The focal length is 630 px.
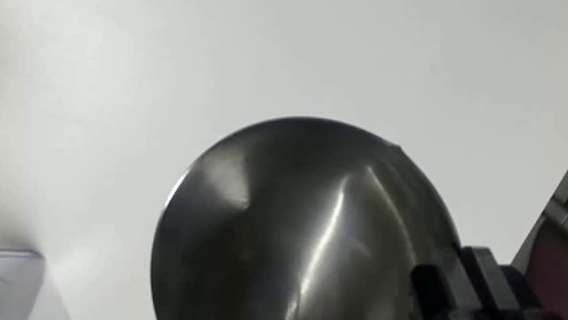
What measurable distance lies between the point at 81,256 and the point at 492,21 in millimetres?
374

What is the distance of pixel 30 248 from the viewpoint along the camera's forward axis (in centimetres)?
43.2

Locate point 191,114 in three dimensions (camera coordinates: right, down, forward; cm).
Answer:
(-6.1, -3.0, 43.8)

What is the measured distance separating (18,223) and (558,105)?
1.695 ft

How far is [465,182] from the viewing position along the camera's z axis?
25.06 inches

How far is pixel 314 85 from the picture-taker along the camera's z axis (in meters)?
0.476

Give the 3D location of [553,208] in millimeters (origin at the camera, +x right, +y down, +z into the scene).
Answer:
(576, 102, 1303)

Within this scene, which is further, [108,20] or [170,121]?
[170,121]

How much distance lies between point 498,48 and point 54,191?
0.377 m

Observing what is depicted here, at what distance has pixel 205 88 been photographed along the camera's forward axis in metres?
0.433

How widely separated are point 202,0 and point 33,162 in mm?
142

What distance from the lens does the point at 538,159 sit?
681 millimetres

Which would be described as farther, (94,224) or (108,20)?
(94,224)

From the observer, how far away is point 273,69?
45.1cm

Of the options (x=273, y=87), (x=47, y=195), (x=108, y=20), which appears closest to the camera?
(x=108, y=20)

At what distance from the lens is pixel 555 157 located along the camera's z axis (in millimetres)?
696

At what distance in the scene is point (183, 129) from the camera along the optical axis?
0.441 meters
